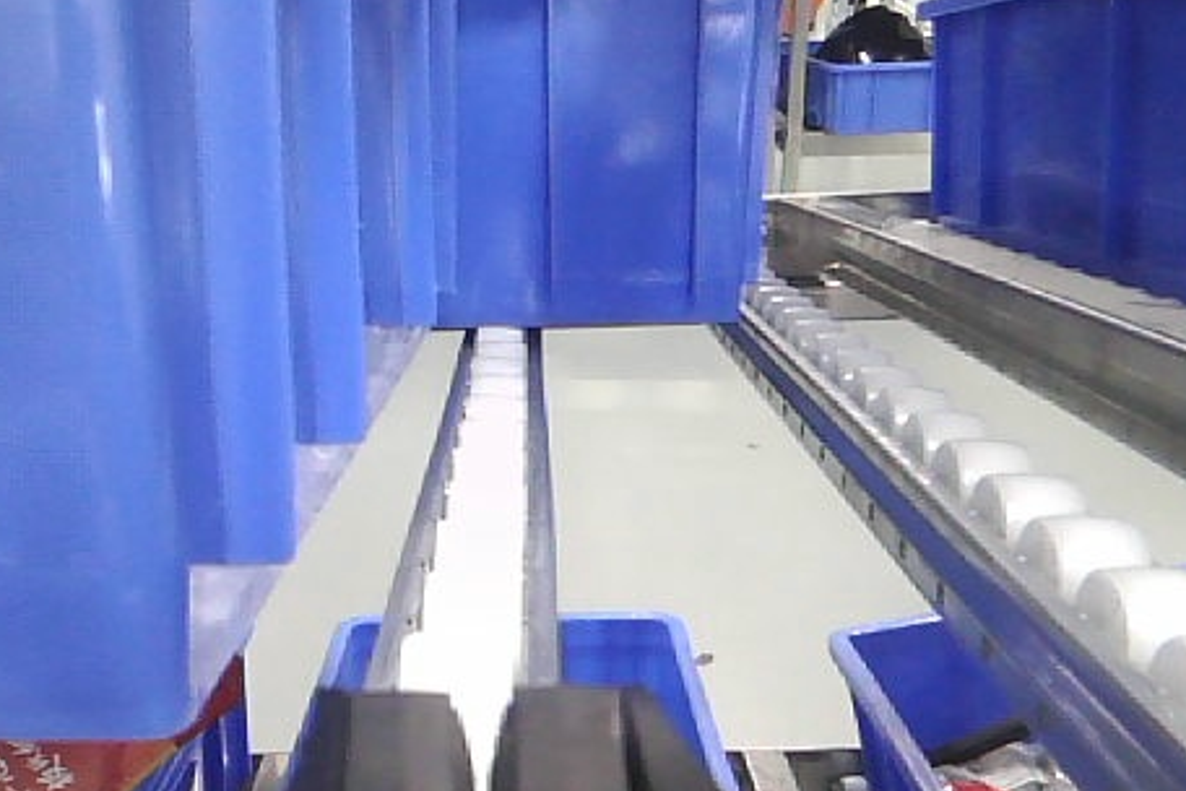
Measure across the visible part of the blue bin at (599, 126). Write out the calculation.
True size ≈ 14.5 cm
Edges: (457, 119), (769, 135)
Size in pixels = √((769 - 457)² + (135 - 119)²) = 312 px
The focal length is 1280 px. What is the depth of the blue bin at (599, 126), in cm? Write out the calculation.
Distance = focal length × true size / size in pixels = 1280 × 14.5 / 312 = 59.5 cm
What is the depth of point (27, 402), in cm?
19.4
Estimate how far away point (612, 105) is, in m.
0.583
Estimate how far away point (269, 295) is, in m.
0.209
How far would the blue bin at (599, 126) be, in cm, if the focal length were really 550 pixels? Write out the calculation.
Distance = focal length × true size / size in pixels = 550 × 14.5 / 312 = 25.6 cm
